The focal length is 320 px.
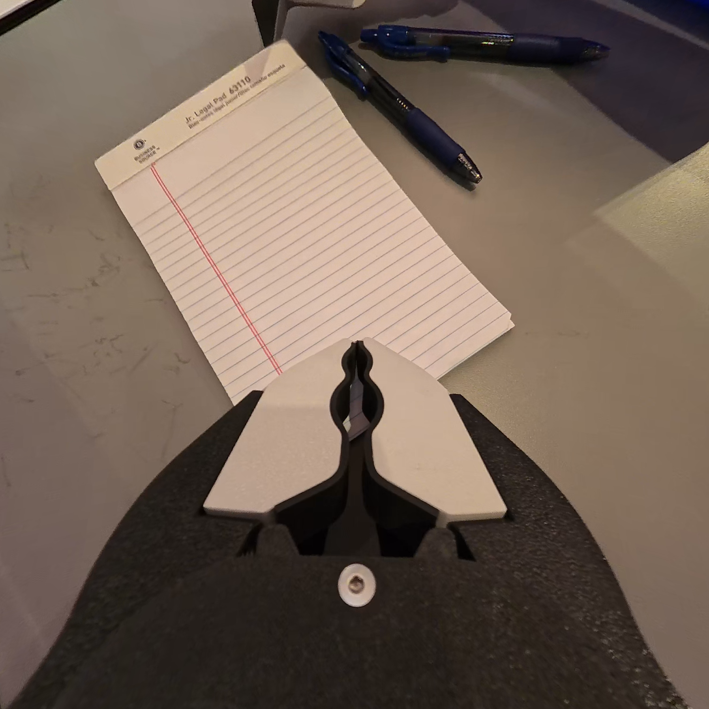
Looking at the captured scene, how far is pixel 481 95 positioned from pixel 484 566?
0.24 meters

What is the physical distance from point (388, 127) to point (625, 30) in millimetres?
159

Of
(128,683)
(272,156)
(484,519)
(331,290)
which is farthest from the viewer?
(272,156)

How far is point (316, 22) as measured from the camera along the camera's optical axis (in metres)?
0.21

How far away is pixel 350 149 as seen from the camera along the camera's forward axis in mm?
182

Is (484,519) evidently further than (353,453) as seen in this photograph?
No

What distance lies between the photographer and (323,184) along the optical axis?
0.579ft

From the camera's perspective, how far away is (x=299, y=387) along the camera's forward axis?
0.10m

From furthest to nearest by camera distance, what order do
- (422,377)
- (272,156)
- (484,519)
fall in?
(272,156) → (422,377) → (484,519)

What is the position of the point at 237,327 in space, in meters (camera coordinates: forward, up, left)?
(0.157, 0.013, 0.057)

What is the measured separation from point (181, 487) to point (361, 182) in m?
0.17

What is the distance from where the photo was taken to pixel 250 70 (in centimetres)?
20.2

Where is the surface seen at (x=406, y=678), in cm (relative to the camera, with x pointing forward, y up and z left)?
(3.9, -4.1, -0.7)

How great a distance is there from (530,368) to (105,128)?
0.28m

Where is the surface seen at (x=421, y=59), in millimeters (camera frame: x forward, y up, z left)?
(199, 180, -41)

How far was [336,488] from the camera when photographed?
69mm

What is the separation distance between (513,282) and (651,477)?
0.329 feet

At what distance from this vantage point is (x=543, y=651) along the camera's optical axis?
42mm

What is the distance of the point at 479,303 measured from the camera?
0.497ft

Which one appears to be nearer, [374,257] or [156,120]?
[374,257]

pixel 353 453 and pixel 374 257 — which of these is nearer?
pixel 353 453

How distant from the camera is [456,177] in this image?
17.4 cm
